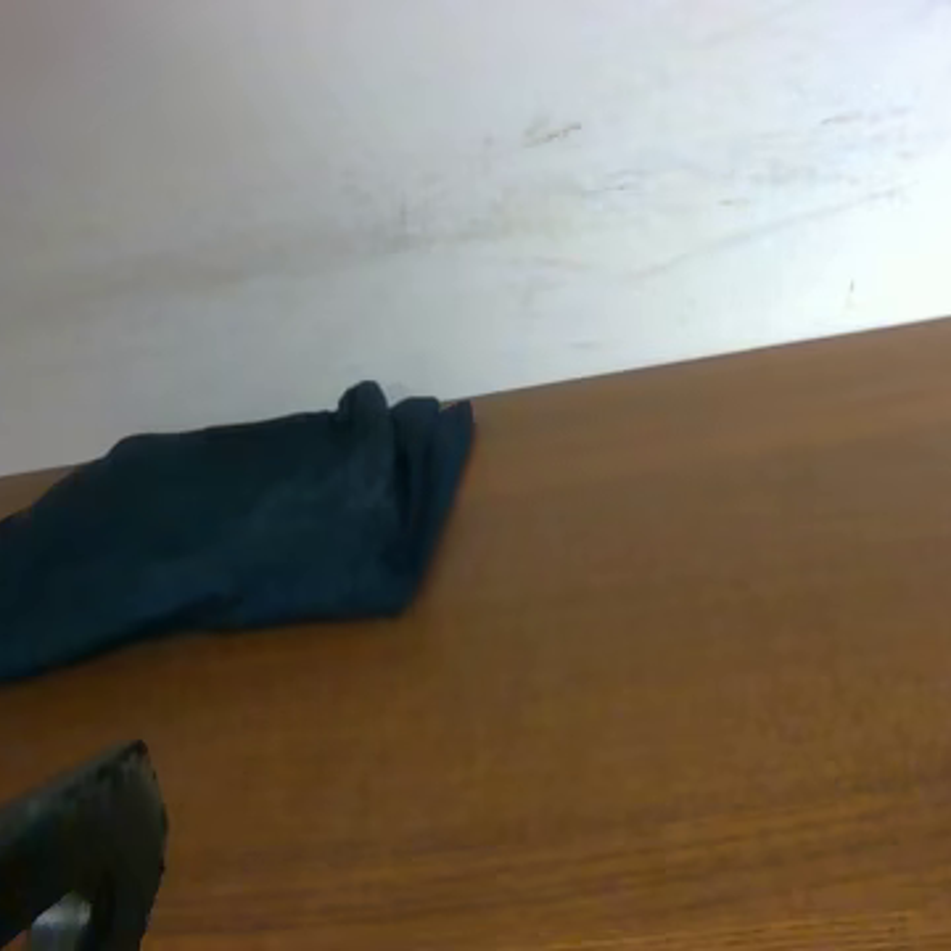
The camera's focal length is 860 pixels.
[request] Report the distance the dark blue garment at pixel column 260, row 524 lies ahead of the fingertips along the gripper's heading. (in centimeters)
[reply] Around 35.4 centimeters
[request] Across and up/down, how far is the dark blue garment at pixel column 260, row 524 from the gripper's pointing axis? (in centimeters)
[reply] Left by 18.5 centimeters, down by 16.6 centimeters
